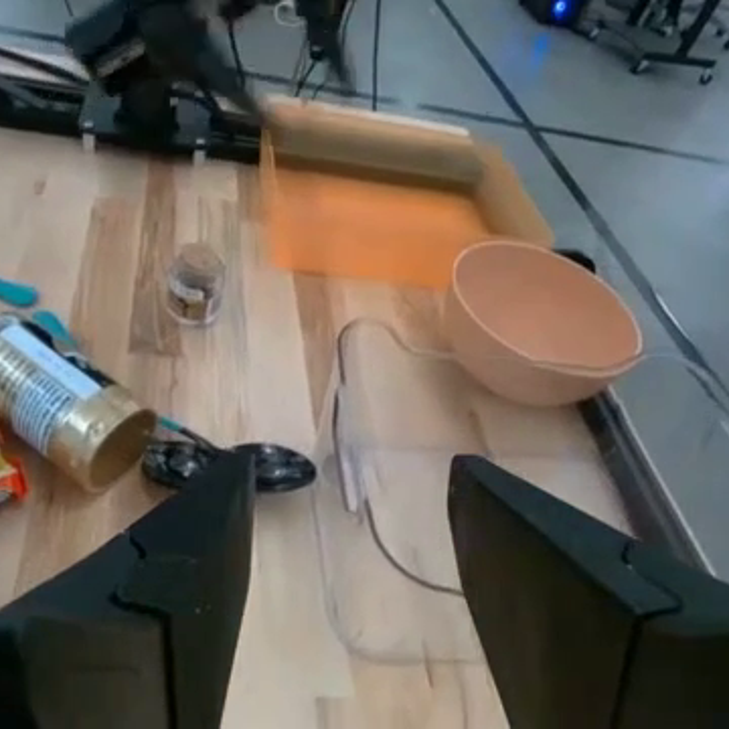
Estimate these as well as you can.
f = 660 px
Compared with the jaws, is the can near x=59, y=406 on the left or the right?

For the can near x=59, y=406, it's left.

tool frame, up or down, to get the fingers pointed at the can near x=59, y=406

The gripper should go down.

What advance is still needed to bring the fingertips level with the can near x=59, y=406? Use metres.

Around 0.235 metres forward.

